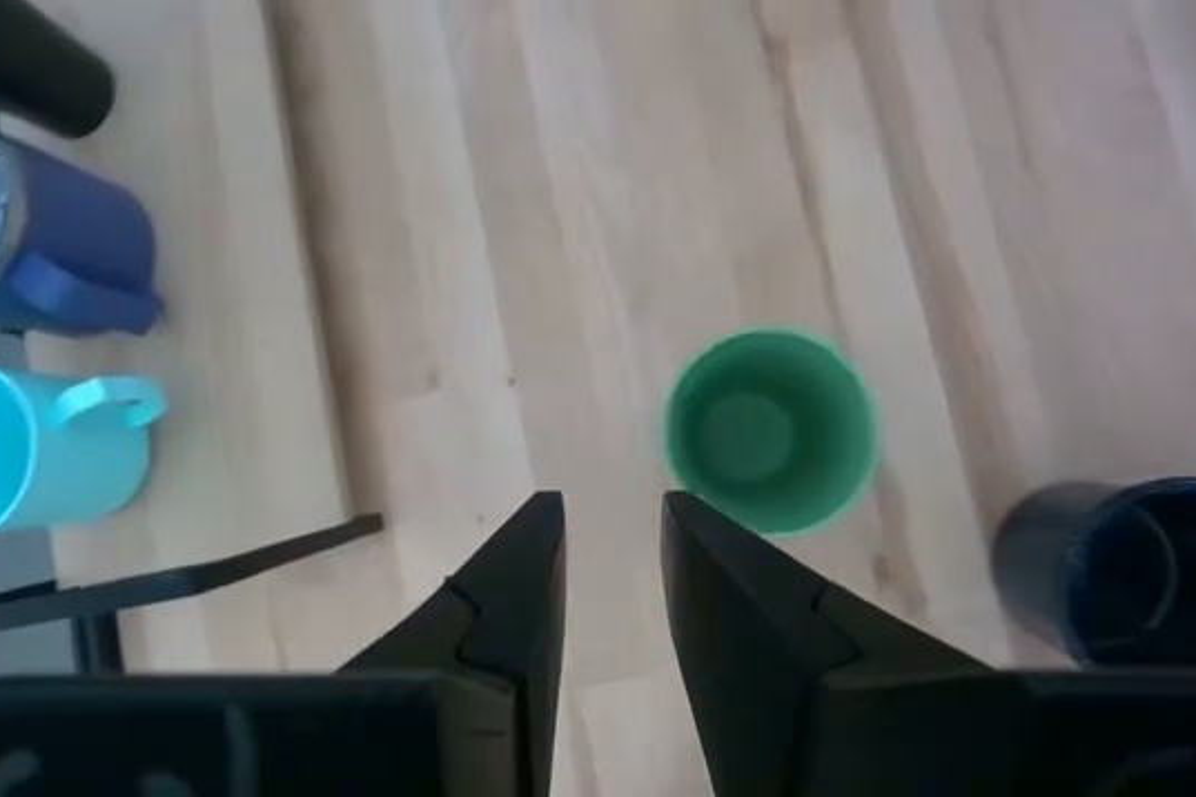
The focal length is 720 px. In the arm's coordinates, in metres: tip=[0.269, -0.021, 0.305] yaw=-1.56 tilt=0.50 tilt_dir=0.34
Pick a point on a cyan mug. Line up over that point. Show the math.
Cyan mug: at (56, 437)
Spot straight below the gripper: (662, 500)
Error right in the image: about -0.290 m
Error up in the image: about 0.032 m
Image right, in the arm's axes = (cos(yaw), sin(yaw)) = (cos(-1.56), sin(-1.56)) = (0.011, -1.000)
Image up, in the arm's axes = (-sin(yaw), cos(yaw)) = (1.000, 0.011)
Move = error right * image right + error up * image up = -0.290 * (0.011, -1.000) + 0.032 * (1.000, 0.011) = (0.029, 0.290) m
Target = tip + move = (0.269, -0.021) + (0.029, 0.290) = (0.298, 0.269) m
Distance to move = sqrt(0.029^2 + 0.290^2) = 0.291 m
Lined up already (within 0.02 m)? 0.291 >= 0.02, so no
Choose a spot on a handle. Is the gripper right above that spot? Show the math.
Handle: at (125, 397)
Spot straight below the gripper: (662, 500)
Error right in the image: about -0.267 m
Error up in the image: about 0.054 m
Image right, in the arm's axes = (cos(yaw), sin(yaw)) = (cos(-1.56), sin(-1.56)) = (0.011, -1.000)
Image up, in the arm's axes = (-sin(yaw), cos(yaw)) = (1.000, 0.011)
Move = error right * image right + error up * image up = -0.267 * (0.011, -1.000) + 0.054 * (1.000, 0.011) = (0.051, 0.268) m
Target = tip + move = (0.269, -0.021) + (0.051, 0.268) = (0.320, 0.247) m
Distance to move = sqrt(0.051^2 + 0.268^2) = 0.273 m
Lined up (within 0.02 m)? 0.273 >= 0.02, so no
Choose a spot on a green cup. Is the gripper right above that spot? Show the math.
Green cup: at (773, 433)
Spot straight below the gripper: (662, 500)
Error right in the image: about 0.062 m
Error up in the image: about 0.037 m
Image right, in the arm's axes = (cos(yaw), sin(yaw)) = (cos(-1.56), sin(-1.56)) = (0.011, -1.000)
Image up, in the arm's axes = (-sin(yaw), cos(yaw)) = (1.000, 0.011)
Move = error right * image right + error up * image up = 0.062 * (0.011, -1.000) + 0.037 * (1.000, 0.011) = (0.038, -0.062) m
Target = tip + move = (0.269, -0.021) + (0.038, -0.062) = (0.307, -0.083) m
Distance to move = sqrt(0.038^2 + (-0.062)^2) = 0.073 m
Lined up (within 0.02 m)? 0.073 >= 0.02, so no
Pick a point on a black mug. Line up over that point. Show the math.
Black mug: at (1125, 562)
Spot straight below the gripper: (662, 500)
Error right in the image: about 0.236 m
Error up in the image: about -0.034 m
Image right, in the arm's axes = (cos(yaw), sin(yaw)) = (cos(-1.56), sin(-1.56)) = (0.011, -1.000)
Image up, in the arm's axes = (-sin(yaw), cos(yaw)) = (1.000, 0.011)
Move = error right * image right + error up * image up = 0.236 * (0.011, -1.000) + (-0.034) * (1.000, 0.011) = (-0.031, -0.236) m
Target = tip + move = (0.269, -0.021) + (-0.031, -0.236) = (0.238, -0.257) m
Distance to move = sqrt((-0.031)^2 + (-0.236)^2) = 0.238 m
Lined up already (within 0.02 m)? 0.238 >= 0.02, so no
